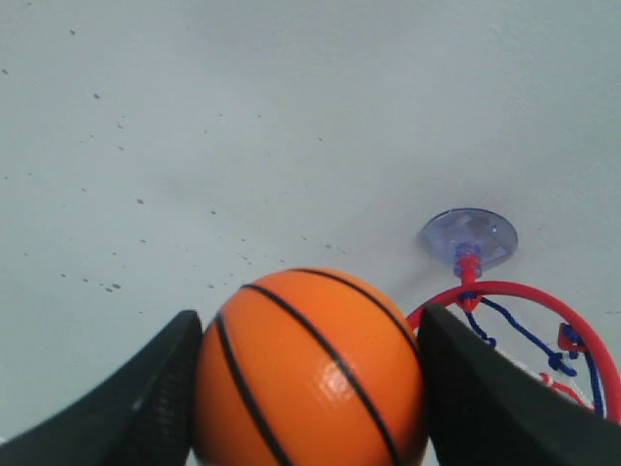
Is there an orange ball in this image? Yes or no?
yes

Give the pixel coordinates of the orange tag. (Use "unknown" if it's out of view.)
unknown

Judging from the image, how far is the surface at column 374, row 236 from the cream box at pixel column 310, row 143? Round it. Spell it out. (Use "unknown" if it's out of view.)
unknown

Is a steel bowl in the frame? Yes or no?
no

